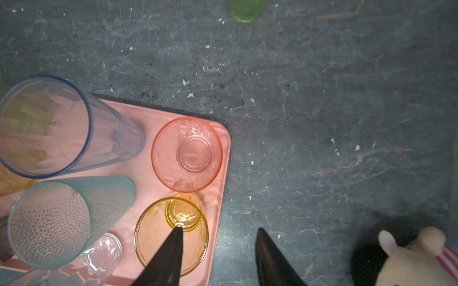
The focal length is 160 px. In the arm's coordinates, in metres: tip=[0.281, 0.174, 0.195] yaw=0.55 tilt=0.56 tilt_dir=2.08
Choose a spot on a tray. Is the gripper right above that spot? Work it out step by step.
Tray: pixel (136, 169)
Where the gripper would land: (214, 184)
Offset right in the image: about -0.133 m
Offset up in the image: about 0.024 m
Image right, in the arm's axes = (cos(yaw), sin(yaw)) = (cos(0.55), sin(0.55)) = (0.853, 0.523)
Image up, in the arm's axes = (-sin(yaw), cos(yaw)) = (-0.523, 0.853)
Move = offset right * image right + offset up * image up = -0.133 * (0.853, 0.523) + 0.024 * (-0.523, 0.853) = (-0.126, -0.049) m
Target = tip + move = (0.281, 0.174) + (-0.126, -0.049) = (0.155, 0.125) m
Distance to move = sqrt((-0.126)^2 + (-0.049)^2) = 0.135 m
Lined up (within 0.02 m)? 0.135 >= 0.02, so no
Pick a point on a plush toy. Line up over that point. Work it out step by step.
Plush toy: pixel (399, 269)
Where the gripper would land: (214, 184)
Offset right in the image: about 0.246 m
Offset up in the image: about -0.094 m
Image right, in the arm's axes = (cos(yaw), sin(yaw)) = (cos(0.55), sin(0.55)) = (0.853, 0.523)
Image up, in the arm's axes = (-sin(yaw), cos(yaw)) = (-0.523, 0.853)
Move = offset right * image right + offset up * image up = 0.246 * (0.853, 0.523) + (-0.094) * (-0.523, 0.853) = (0.259, 0.048) m
Target = tip + move = (0.281, 0.174) + (0.259, 0.048) = (0.540, 0.222) m
Distance to move = sqrt(0.259^2 + 0.048^2) = 0.263 m
Already lined up (within 0.02 m)? 0.263 >= 0.02, so no
